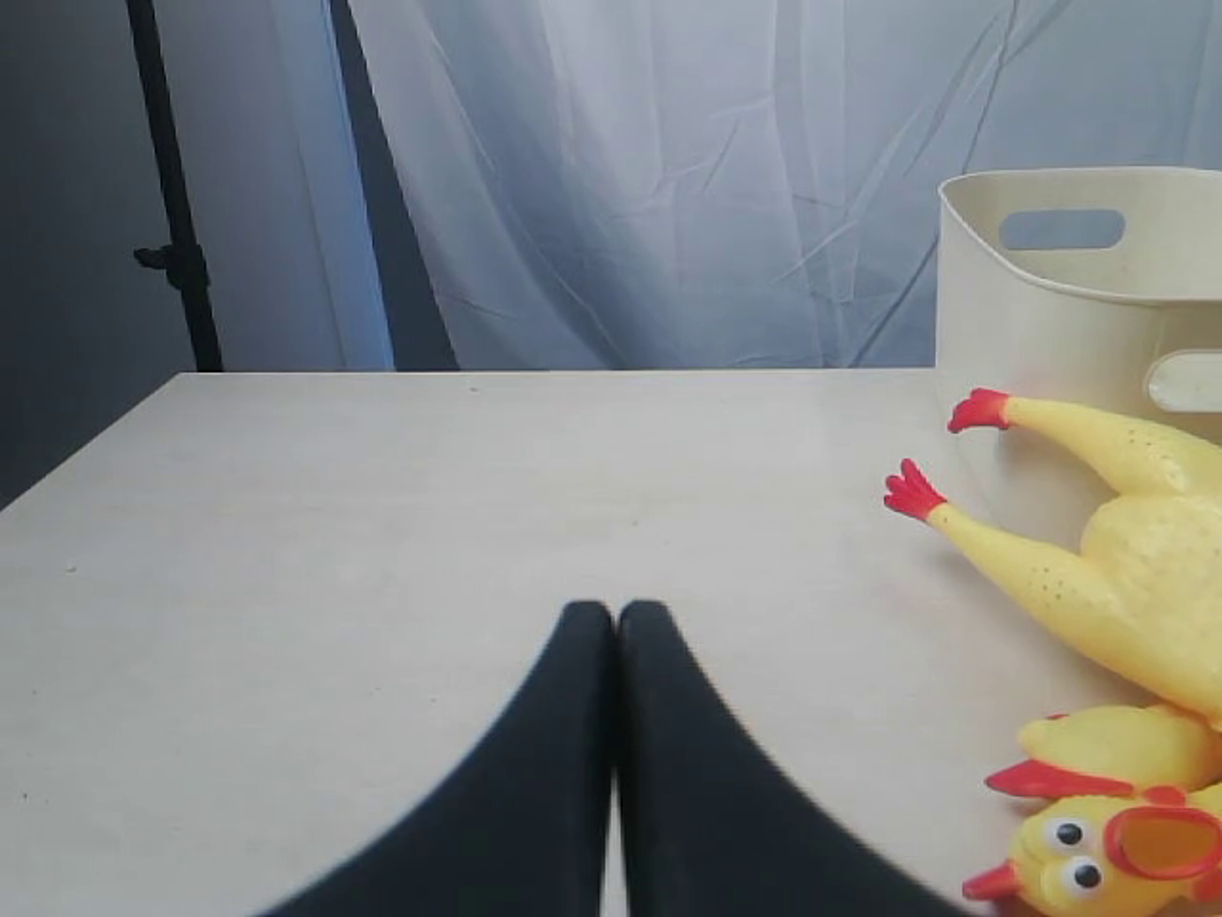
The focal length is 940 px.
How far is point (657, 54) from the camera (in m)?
0.769
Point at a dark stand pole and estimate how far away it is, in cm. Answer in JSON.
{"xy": [184, 266], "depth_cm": 80.6}
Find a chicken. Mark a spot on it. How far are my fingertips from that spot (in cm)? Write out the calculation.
Where the fingertips would meet: pixel (622, 665), depth ~ 12.0 cm
Chicken: pixel (1135, 602), depth ~ 32.8 cm
Forward = object depth - fingertip depth = 32.8 - 12.0 = 20.8 cm
Right of the fingertips ~ 18.0 cm
Down from the fingertips ~ 3.3 cm
Straight-line distance = sqrt(forward**2 + right**2 + down**2) = sqrt(20.8**2 + 18.0**2 + 3.3**2) = 27.7 cm
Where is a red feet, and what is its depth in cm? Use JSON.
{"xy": [913, 497], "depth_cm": 45.2}
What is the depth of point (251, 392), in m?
0.708
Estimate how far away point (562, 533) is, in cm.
51.1
